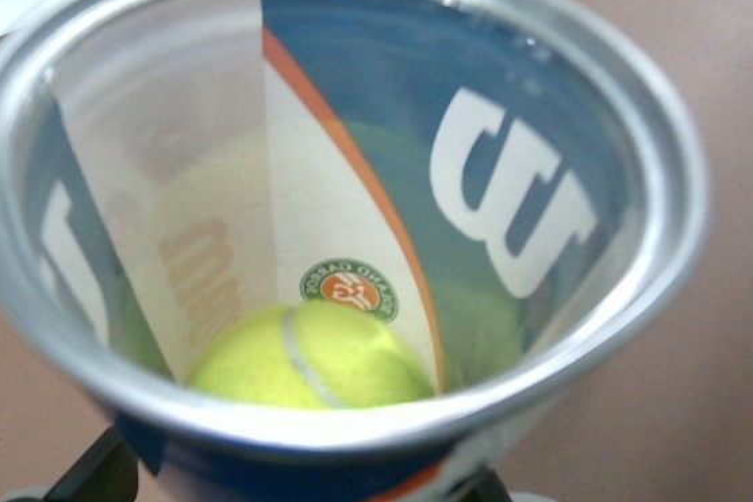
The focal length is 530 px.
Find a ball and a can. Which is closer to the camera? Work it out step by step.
Ball: pixel (314, 359), depth: about 18.6 cm
Can: pixel (508, 188), depth: about 14.3 cm
Comparison: 14.3 < 18.6
Closer to the camera: can
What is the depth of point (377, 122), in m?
0.151
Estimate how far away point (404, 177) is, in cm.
15.8
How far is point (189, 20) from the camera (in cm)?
13.3
